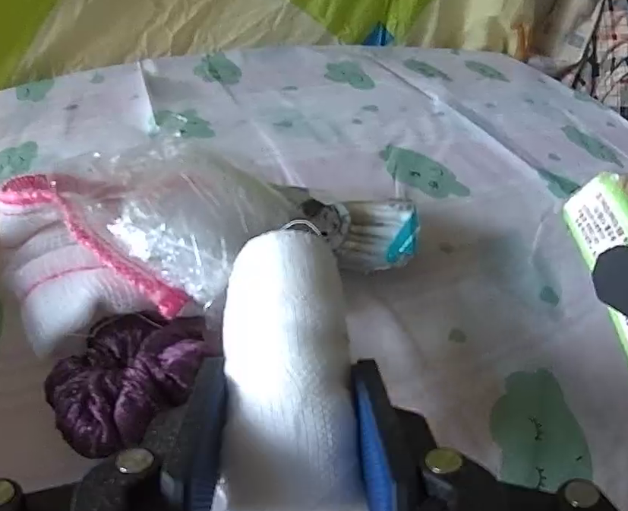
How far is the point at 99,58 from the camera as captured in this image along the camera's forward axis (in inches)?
15.64

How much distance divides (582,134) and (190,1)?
15.80 inches

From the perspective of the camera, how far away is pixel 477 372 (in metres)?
0.176

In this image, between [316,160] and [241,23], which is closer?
[316,160]

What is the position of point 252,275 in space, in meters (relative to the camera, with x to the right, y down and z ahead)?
(-0.017, 0.005, 0.124)

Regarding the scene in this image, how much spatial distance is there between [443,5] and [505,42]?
107 millimetres

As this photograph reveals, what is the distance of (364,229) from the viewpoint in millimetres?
186

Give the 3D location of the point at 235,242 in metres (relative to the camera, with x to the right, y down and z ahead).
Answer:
(-0.024, -0.004, 0.144)

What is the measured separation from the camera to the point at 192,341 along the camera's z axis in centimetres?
13.9

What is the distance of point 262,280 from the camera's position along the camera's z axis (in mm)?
121

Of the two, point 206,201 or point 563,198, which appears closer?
point 206,201

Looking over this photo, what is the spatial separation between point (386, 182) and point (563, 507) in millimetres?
229

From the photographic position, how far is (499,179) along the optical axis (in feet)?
0.964

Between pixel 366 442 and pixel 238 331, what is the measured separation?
0.042 m

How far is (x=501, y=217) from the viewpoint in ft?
0.853

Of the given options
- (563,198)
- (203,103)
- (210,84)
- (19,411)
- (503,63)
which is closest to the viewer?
(19,411)

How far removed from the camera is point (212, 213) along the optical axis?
0.473 feet

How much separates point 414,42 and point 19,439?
0.559 metres

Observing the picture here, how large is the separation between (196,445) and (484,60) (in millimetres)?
573

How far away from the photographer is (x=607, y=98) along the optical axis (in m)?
0.581

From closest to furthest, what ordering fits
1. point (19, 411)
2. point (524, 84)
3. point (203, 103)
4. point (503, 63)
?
point (19, 411)
point (203, 103)
point (524, 84)
point (503, 63)

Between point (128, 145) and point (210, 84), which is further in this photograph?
point (210, 84)

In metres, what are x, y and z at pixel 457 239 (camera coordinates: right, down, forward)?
(0.077, -0.009, 0.241)
